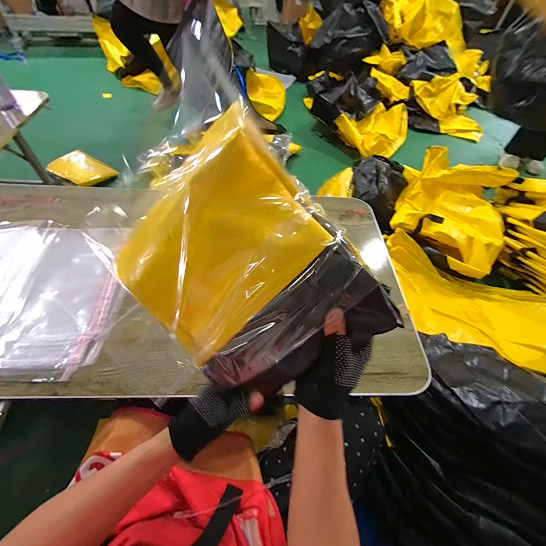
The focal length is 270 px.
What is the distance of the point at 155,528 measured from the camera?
0.426 m

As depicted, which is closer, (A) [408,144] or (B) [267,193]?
(B) [267,193]

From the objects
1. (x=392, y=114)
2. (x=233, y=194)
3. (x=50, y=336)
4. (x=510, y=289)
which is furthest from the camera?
(x=392, y=114)

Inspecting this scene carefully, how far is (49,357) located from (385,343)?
0.674 meters

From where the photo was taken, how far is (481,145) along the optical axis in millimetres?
2208

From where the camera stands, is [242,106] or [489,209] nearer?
[489,209]

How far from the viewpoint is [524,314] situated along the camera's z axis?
1025 mm

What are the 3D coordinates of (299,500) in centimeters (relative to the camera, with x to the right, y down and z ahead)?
(3.0, 25.5, 30.6)

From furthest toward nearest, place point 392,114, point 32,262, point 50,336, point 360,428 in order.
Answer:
point 392,114, point 32,262, point 50,336, point 360,428

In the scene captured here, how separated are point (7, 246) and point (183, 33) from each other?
138.4cm

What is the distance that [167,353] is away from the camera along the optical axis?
0.531 meters

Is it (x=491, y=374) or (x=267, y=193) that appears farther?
(x=491, y=374)

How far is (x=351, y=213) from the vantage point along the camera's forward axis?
0.835 metres

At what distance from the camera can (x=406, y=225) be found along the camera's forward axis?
3.883 feet

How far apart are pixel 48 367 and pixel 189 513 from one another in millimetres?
363

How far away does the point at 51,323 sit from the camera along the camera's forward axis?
22.26 inches

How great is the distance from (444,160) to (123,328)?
5.920ft

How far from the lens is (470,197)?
53.74 inches

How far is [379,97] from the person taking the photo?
219.6 cm

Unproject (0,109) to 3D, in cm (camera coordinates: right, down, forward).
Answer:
(-104.8, -62.8, 105.1)

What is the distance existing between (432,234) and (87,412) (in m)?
1.462

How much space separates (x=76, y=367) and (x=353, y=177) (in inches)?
54.60

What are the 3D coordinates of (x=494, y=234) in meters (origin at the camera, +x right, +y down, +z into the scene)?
(0.990, -0.173, 1.221)
